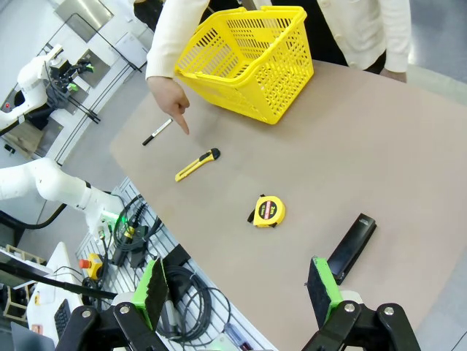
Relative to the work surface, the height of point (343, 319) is 35.0 centimetres.
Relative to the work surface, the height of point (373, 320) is 33.8 centimetres.
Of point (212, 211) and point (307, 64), point (307, 64) is higher.
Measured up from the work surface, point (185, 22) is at 26.9 centimetres.
